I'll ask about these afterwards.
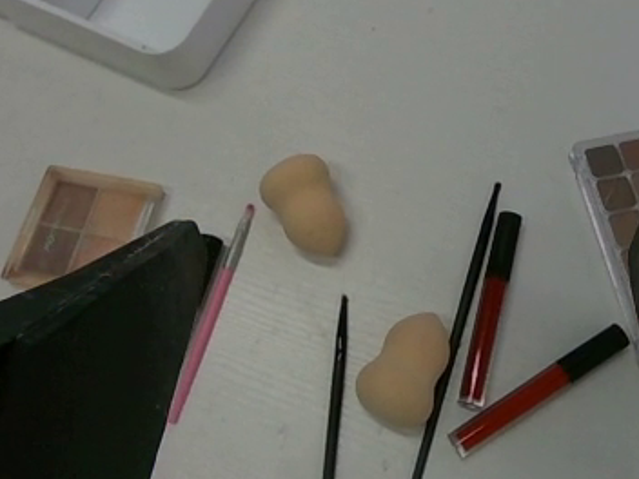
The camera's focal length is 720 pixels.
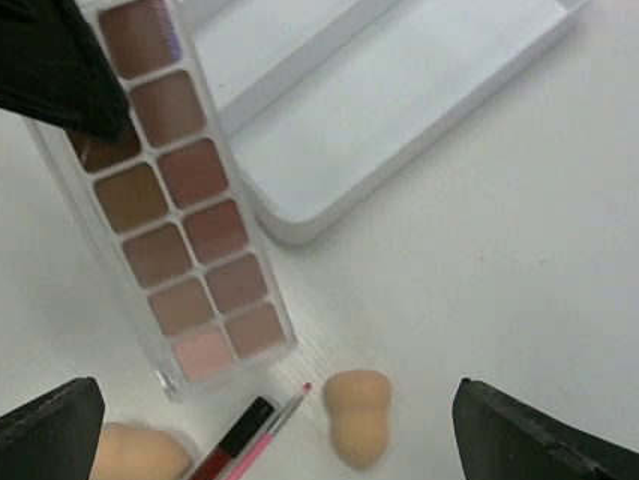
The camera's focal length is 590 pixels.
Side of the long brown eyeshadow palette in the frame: left.
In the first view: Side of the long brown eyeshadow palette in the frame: right.
